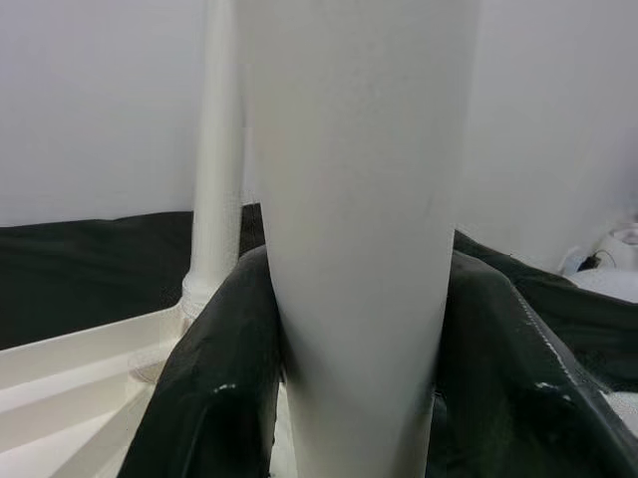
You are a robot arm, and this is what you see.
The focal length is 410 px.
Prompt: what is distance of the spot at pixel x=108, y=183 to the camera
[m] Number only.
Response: 0.466

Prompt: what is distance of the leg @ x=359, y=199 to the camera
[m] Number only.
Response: 0.059

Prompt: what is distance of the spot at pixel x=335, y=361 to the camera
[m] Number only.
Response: 0.069

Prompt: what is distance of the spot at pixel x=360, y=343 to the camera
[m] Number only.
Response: 0.066

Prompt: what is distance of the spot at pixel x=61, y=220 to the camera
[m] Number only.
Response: 0.456

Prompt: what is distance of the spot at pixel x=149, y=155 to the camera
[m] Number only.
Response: 0.478

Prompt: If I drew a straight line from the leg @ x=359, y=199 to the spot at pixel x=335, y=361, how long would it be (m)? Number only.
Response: 0.029

